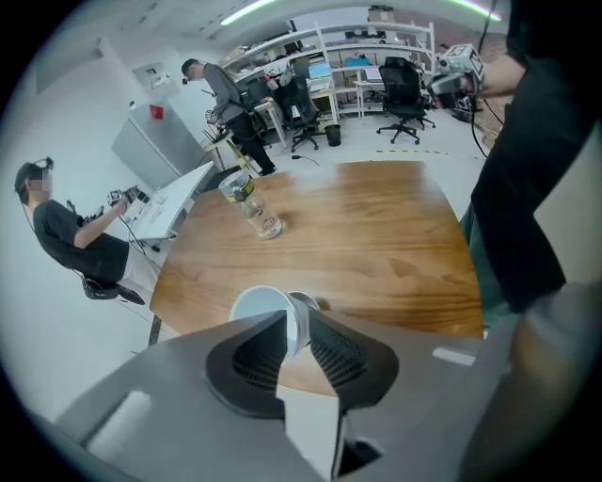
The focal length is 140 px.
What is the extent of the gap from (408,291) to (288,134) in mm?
3142

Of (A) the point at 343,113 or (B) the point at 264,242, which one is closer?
(B) the point at 264,242

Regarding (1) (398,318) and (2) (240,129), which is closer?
(1) (398,318)

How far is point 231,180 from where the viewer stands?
0.749ft

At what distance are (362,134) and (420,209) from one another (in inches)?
89.49

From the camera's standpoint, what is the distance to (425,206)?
28.8cm

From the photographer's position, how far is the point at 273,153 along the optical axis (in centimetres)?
220.3

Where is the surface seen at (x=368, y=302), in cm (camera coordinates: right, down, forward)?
(12.8, 12.2, 24.0)

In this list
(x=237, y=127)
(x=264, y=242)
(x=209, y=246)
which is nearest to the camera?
(x=264, y=242)

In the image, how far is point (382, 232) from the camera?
0.967 feet

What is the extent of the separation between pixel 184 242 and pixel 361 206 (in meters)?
0.66

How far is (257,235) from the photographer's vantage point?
0.39 m

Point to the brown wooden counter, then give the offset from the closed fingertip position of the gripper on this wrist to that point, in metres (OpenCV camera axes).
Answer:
[377,235], offset (0.165, -0.060, 0.185)

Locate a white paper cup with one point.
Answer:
[253,306]

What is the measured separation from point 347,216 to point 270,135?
3417mm

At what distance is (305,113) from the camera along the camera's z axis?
1527mm

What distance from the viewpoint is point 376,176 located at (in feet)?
1.22

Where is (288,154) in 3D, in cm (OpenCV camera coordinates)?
(-19.6, -132.5, 203.9)

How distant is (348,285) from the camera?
264 millimetres
